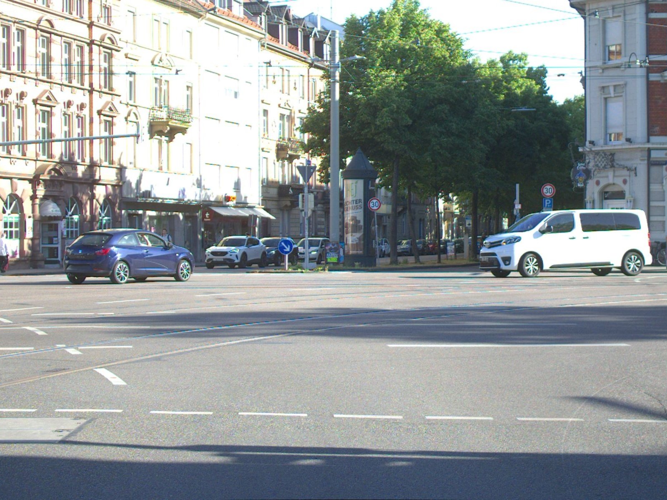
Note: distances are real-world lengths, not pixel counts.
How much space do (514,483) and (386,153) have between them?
205 feet

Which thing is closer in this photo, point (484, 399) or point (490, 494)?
point (490, 494)

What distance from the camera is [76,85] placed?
70.7 metres

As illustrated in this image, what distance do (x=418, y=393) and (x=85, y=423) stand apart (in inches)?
138

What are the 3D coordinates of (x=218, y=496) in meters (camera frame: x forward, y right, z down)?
(7.85, -0.63, 1.35)

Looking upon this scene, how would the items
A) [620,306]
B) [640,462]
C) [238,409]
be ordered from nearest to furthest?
[640,462]
[238,409]
[620,306]

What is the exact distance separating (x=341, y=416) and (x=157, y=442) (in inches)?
71.3

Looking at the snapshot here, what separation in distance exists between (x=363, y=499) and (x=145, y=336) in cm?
1065

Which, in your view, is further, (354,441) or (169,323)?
(169,323)

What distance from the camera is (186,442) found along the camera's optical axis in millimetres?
9562

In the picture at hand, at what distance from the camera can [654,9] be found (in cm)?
5742

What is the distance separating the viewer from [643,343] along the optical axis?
58.0 ft

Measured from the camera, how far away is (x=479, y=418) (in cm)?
1107

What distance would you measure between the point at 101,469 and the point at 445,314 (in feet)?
46.8

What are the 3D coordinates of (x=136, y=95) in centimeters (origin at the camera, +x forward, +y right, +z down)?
(7690, -1061, -829)

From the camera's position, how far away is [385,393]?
1240cm

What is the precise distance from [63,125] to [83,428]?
61.1 meters

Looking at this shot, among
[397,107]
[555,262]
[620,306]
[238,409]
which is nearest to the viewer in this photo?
[238,409]

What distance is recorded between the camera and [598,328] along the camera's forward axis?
1984 centimetres

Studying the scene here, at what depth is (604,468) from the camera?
29.1ft

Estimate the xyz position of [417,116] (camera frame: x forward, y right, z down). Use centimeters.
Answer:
(6688, 392, -623)

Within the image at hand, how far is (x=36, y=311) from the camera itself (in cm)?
2351

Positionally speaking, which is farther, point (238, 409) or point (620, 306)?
point (620, 306)
